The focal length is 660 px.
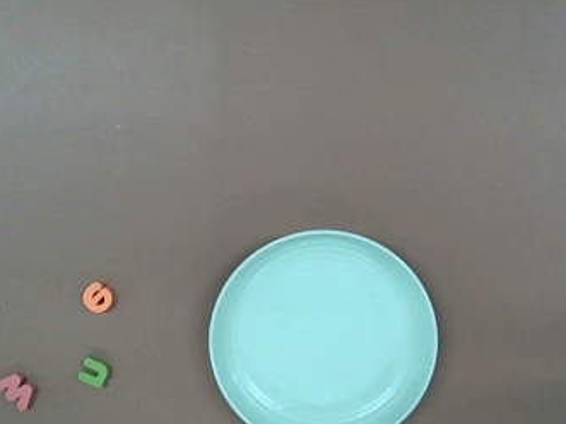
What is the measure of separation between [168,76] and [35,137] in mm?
130

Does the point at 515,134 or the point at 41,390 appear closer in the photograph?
the point at 515,134

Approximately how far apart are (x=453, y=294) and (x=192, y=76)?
299 millimetres

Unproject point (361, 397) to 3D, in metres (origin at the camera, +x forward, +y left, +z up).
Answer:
(0.589, -0.072, -0.168)

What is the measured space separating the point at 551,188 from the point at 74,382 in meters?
0.465

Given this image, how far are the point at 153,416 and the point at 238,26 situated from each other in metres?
0.359

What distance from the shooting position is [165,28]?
581 millimetres

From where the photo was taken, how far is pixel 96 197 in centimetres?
59.6

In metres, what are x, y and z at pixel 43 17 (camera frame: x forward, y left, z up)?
(0.587, 0.205, 0.166)

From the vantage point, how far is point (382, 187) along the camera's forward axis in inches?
22.82

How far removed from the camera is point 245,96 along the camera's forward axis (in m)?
0.581

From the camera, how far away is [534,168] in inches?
22.45

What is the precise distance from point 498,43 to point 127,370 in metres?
0.438

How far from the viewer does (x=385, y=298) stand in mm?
579

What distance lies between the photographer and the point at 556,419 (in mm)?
585

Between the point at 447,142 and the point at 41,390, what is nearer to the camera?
the point at 447,142

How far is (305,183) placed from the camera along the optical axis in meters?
0.584

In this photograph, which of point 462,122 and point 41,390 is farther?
point 41,390

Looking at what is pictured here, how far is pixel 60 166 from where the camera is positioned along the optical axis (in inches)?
23.46

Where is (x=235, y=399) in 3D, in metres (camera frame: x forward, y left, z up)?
(0.583, 0.042, -0.167)

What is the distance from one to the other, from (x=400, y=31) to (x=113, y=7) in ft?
0.808
